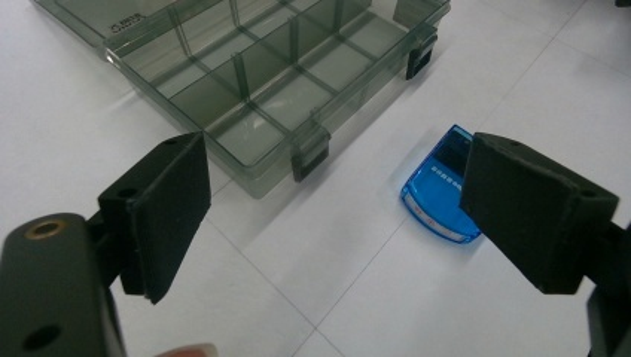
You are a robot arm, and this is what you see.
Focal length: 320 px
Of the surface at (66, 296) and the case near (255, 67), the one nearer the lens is the surface at (66, 296).
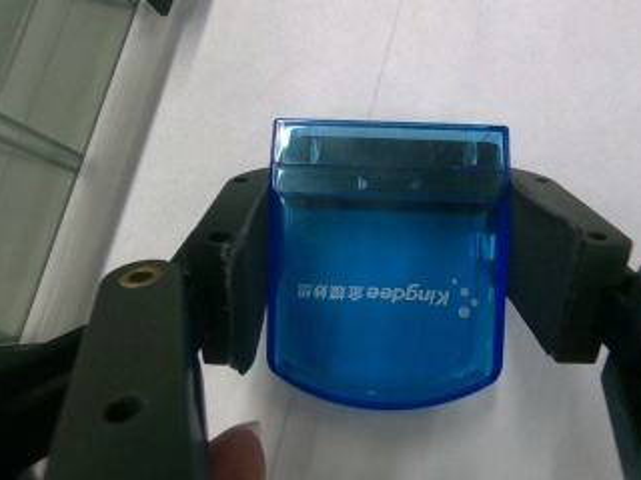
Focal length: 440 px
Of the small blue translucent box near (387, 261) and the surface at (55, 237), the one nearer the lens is the small blue translucent box near (387, 261).
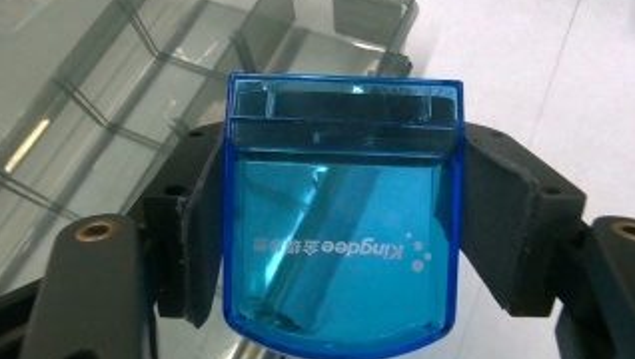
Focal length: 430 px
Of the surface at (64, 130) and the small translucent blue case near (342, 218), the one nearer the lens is the small translucent blue case near (342, 218).
